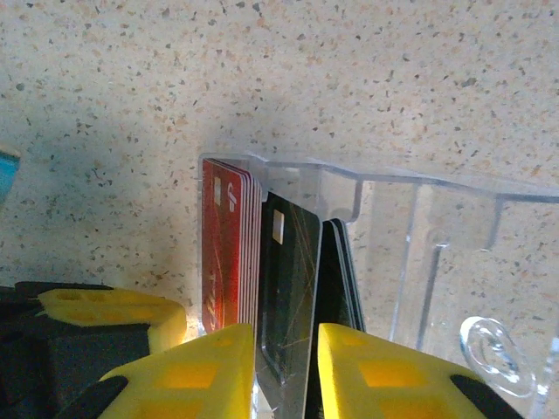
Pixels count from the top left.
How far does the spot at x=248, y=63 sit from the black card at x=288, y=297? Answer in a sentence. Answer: The distance separating the black card at x=288, y=297 and the spot at x=248, y=63 is roughly 10.3 centimetres.
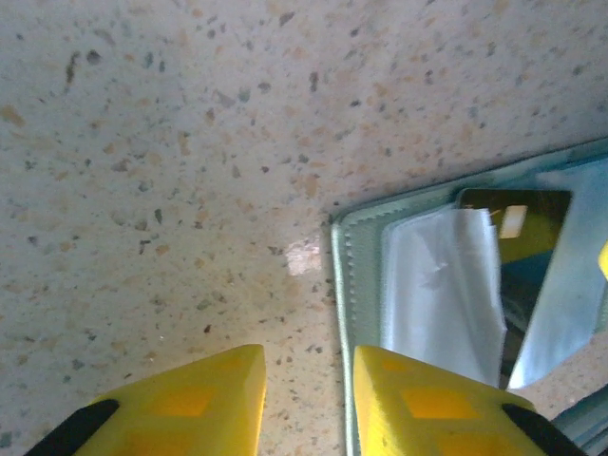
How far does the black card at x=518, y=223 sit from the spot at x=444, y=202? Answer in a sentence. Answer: The distance separating the spot at x=444, y=202 and the black card at x=518, y=223 is roughly 2.9 centimetres.
